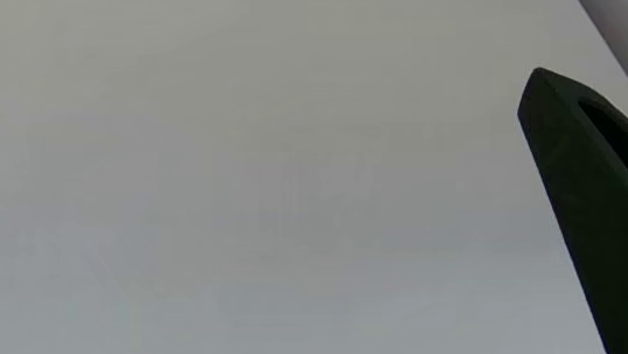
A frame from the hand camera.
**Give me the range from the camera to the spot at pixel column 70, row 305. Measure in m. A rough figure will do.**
0.34

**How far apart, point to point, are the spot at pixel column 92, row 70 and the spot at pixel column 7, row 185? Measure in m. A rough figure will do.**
0.11

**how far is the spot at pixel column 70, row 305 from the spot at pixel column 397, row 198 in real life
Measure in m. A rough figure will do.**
0.18

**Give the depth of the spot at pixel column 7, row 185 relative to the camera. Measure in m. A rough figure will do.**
0.39

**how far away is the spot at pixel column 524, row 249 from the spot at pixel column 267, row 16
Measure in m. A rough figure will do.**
0.24

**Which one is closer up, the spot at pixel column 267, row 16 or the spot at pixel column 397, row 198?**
spot at pixel column 397, row 198

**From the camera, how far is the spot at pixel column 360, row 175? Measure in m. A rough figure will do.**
0.43

